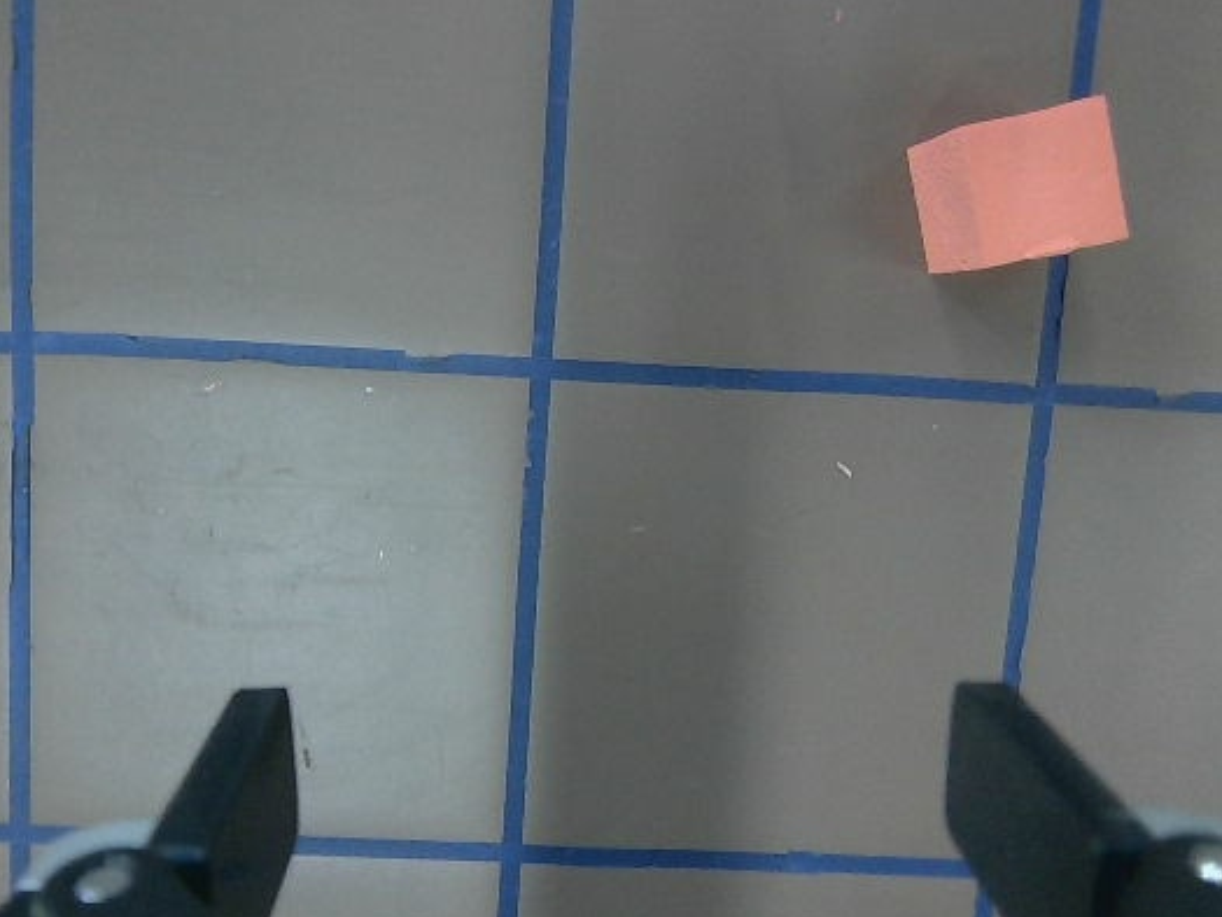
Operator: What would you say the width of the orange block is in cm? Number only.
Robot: 5.7
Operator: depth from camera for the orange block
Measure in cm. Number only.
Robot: 44.8
